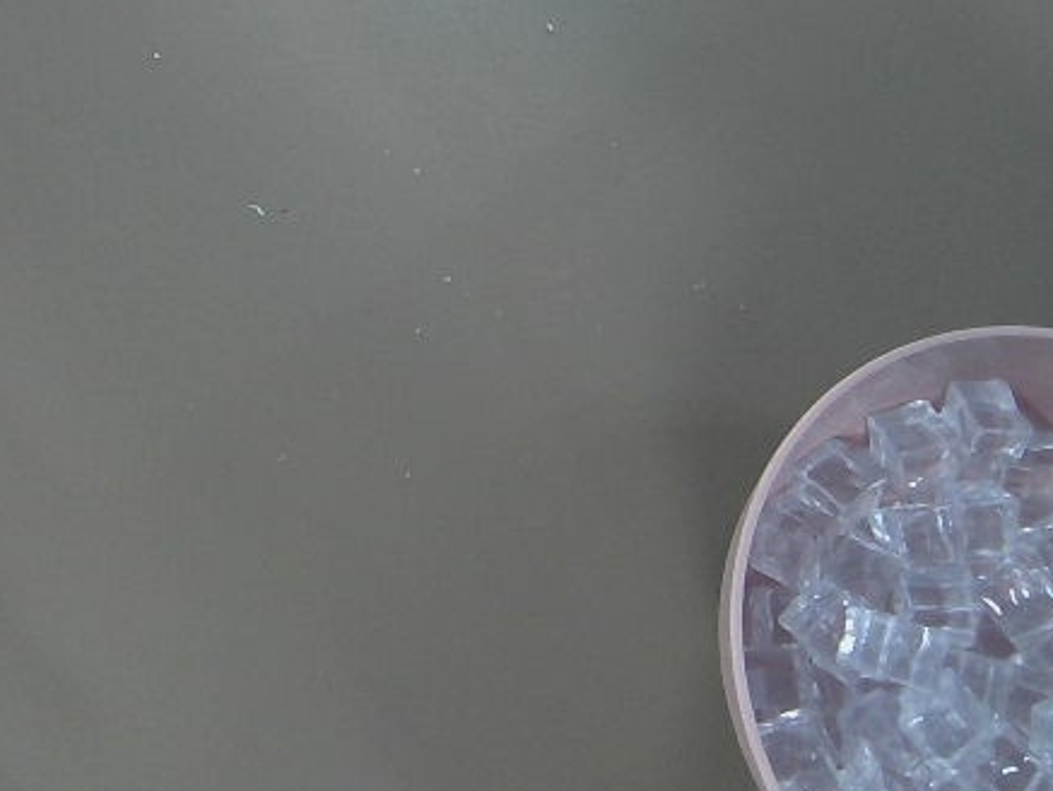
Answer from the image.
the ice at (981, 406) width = 2.6 centimeters.
